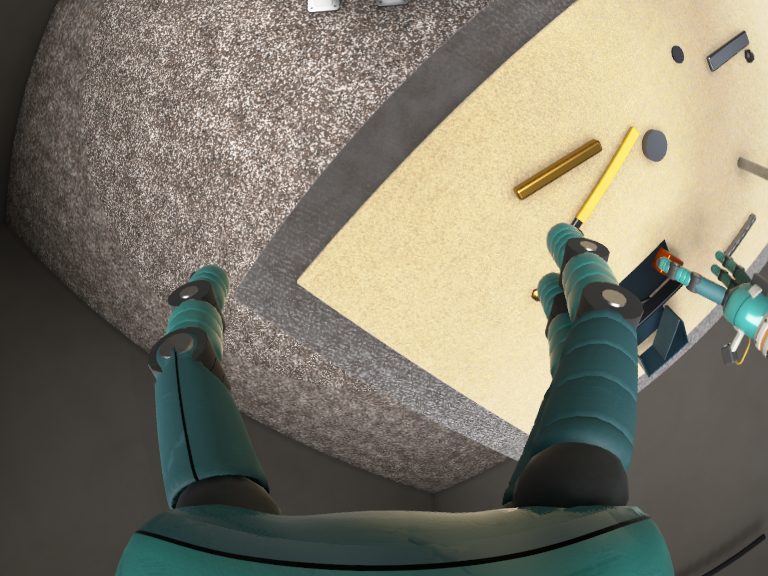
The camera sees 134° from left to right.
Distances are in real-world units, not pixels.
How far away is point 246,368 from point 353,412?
1.990ft

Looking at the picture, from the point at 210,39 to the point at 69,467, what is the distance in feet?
5.755

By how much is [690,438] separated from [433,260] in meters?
1.901

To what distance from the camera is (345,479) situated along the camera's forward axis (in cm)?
186.3

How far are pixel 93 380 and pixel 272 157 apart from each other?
1387 mm

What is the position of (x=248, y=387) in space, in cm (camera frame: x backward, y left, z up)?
(-157.8, 71.5, -52.5)

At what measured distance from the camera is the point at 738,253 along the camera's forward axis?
0.382 m

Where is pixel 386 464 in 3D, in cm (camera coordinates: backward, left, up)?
(-198.3, -1.7, -118.2)

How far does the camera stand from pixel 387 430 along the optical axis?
1.757m

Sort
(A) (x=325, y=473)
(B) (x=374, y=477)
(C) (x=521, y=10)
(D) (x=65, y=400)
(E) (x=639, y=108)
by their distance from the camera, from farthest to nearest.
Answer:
(B) (x=374, y=477) > (A) (x=325, y=473) > (D) (x=65, y=400) > (E) (x=639, y=108) > (C) (x=521, y=10)

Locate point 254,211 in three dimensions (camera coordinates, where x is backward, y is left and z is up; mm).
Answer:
(-1087, 461, 273)

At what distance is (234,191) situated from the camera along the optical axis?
1.045 meters

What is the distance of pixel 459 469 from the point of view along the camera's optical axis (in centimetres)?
205.2

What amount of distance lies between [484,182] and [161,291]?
1.461 metres

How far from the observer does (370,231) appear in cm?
38.3

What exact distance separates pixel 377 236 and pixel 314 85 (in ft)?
2.534

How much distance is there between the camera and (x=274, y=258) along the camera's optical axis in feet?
1.345

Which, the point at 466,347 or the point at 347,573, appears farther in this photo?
the point at 466,347

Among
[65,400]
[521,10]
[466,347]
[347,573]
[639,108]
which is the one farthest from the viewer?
[65,400]

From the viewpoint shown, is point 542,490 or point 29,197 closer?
point 542,490

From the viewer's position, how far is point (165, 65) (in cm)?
77.8

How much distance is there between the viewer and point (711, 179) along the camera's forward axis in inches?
12.51

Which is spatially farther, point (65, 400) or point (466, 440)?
point (466, 440)
